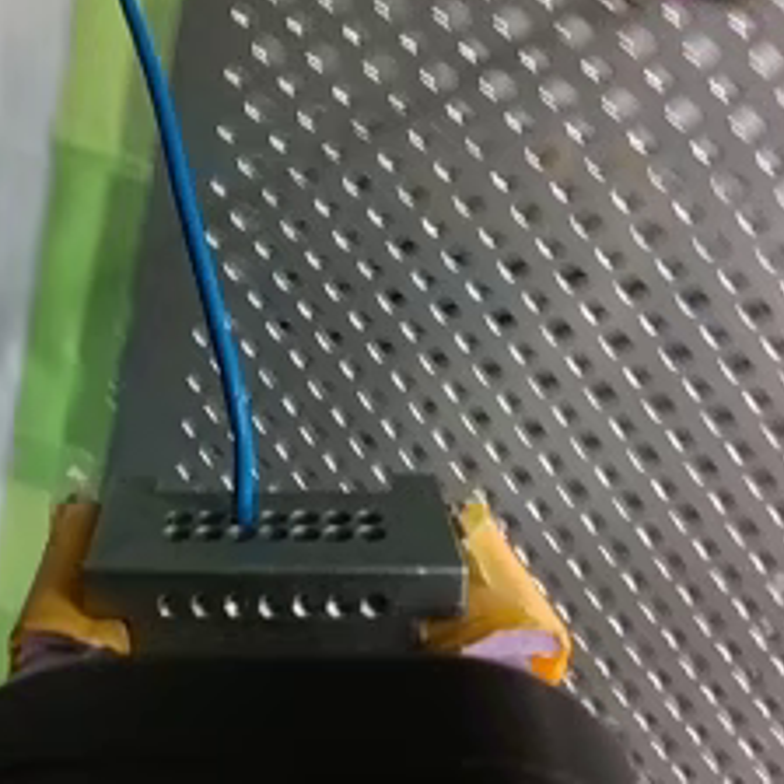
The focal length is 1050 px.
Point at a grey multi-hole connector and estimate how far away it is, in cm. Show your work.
Location: (327, 582)
Endpoints: (85, 572), (463, 563)
Apparent size = sqrt((463 - 85)^2 + (572 - 563)^2) = 378 px
True size: about 4.1 cm
Depth = focal length * true size / apparent size = 1050 * 4.1 / 378 = 11.4 cm
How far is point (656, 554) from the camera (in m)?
0.393
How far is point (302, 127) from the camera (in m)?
0.374
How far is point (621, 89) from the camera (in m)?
0.343
